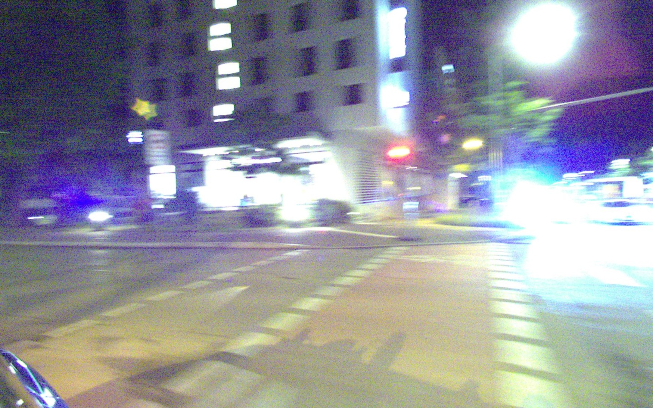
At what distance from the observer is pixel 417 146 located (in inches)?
1309

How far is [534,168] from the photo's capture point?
29140 mm

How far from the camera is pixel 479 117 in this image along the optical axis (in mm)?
29348

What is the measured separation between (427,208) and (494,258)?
42.9 meters

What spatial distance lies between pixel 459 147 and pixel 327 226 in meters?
15.6

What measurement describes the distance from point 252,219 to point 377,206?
50.6 feet

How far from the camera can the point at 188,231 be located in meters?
13.9

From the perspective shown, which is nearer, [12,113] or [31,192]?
[12,113]

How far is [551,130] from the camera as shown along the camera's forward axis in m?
27.2

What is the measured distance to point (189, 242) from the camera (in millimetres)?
11559

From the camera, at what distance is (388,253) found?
30.8ft

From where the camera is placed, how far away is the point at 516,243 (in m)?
10.9

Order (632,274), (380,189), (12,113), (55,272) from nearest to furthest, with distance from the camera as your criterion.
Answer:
(632,274) < (55,272) < (12,113) < (380,189)

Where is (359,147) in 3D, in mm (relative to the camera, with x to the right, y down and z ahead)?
(2185, -3643, 24547)

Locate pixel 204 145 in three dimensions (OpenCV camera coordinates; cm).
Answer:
(-781, -366, 2395)

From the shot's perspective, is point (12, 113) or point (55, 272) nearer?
point (55, 272)

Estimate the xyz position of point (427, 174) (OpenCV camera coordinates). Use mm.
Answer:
(14181, -4004, 52073)

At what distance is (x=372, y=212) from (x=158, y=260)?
19147 mm

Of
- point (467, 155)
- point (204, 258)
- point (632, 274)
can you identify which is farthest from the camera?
point (467, 155)

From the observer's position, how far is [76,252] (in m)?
11.0

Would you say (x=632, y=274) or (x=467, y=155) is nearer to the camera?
(x=632, y=274)

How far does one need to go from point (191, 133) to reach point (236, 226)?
50.0ft

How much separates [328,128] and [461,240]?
46.2 feet
